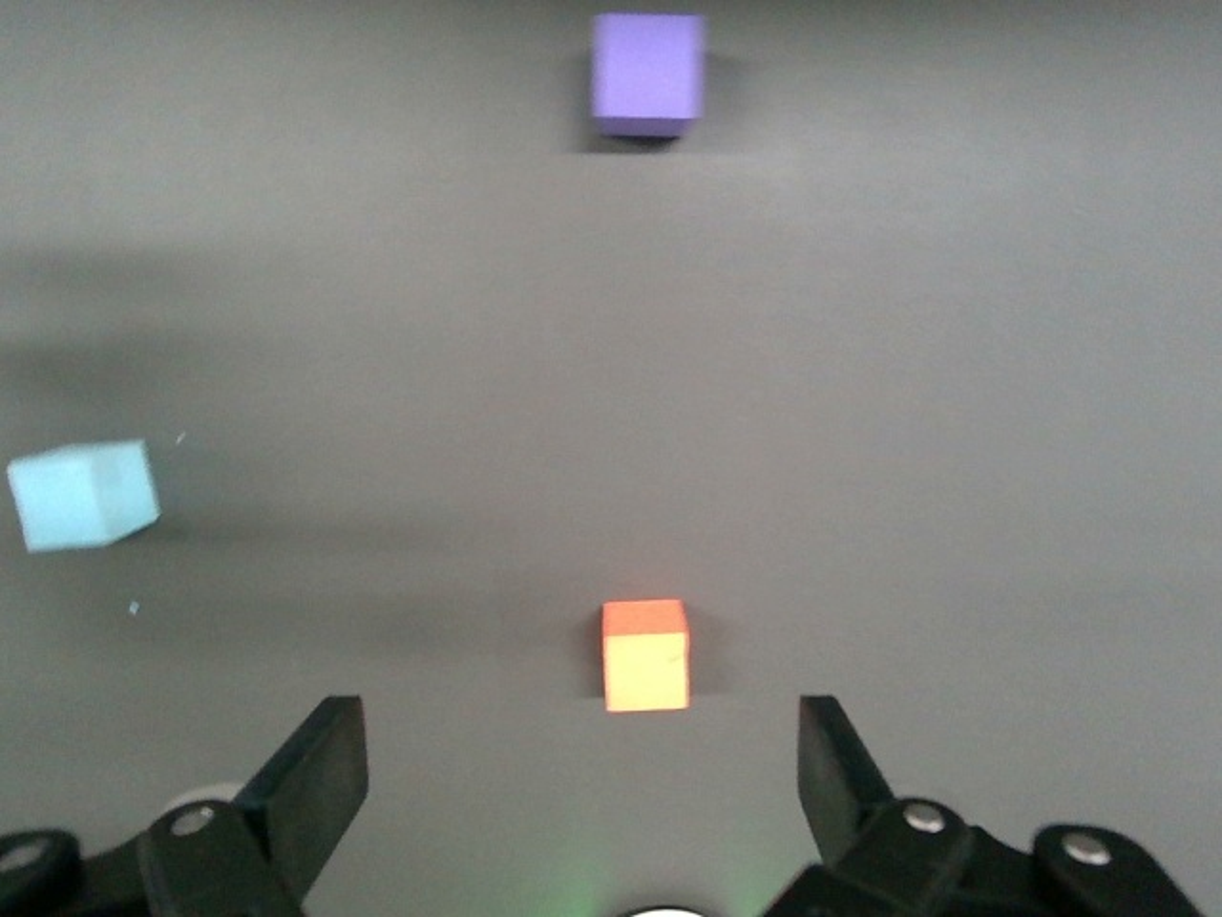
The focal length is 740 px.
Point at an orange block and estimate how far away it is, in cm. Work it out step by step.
Position in the image: (642, 631)
Opposite edges: (646, 600), (646, 709)
Size in the image = 709 - 600 = 109 px
Real size: about 8.3 cm
Distance from the camera = focal length * real size / size in the image = 740 * 8.3 / 109 = 56.3 cm
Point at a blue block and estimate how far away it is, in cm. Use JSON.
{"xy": [83, 495], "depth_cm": 52.1}
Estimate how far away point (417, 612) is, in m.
0.602
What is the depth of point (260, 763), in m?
0.631
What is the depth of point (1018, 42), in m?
0.514
